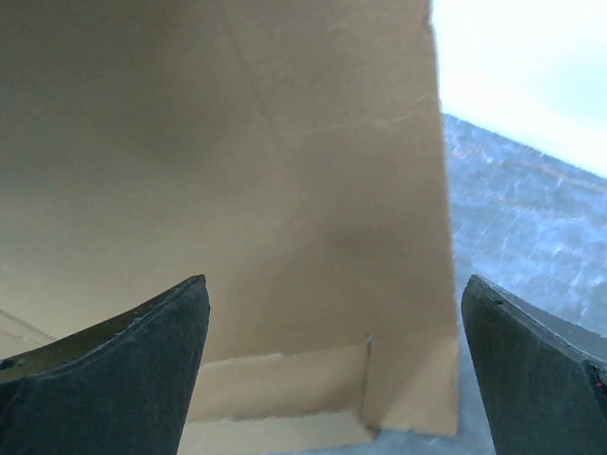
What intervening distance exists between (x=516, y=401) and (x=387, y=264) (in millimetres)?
125

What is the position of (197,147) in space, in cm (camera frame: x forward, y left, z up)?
(16.3, 3.8, 2.9)

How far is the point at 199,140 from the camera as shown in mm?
161

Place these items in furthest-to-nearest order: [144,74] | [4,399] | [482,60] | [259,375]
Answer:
[482,60]
[259,375]
[144,74]
[4,399]

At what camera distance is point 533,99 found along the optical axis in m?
0.359

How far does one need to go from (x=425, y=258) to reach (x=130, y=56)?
0.154 meters

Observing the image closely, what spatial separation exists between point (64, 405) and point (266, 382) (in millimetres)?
233

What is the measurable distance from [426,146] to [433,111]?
1.5 cm

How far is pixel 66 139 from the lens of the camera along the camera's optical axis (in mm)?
159

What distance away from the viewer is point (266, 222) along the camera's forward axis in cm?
19.6

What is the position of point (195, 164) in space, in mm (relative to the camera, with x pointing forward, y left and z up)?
(169, 40, 24)

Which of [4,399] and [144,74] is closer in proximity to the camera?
[4,399]

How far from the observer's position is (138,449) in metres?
0.099

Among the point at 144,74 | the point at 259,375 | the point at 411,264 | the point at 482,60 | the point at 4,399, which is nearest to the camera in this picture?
the point at 4,399

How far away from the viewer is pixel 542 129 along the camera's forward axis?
360 millimetres

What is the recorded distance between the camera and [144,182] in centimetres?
17.6

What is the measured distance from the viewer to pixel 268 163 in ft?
0.557

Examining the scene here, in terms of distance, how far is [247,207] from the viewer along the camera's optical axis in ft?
0.619

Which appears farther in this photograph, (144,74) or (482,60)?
(482,60)

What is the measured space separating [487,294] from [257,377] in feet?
0.698

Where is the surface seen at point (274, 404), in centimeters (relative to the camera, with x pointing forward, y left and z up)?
(28.2, 1.8, -11.4)

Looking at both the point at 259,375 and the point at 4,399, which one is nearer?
the point at 4,399

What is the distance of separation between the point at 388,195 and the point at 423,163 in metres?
0.022
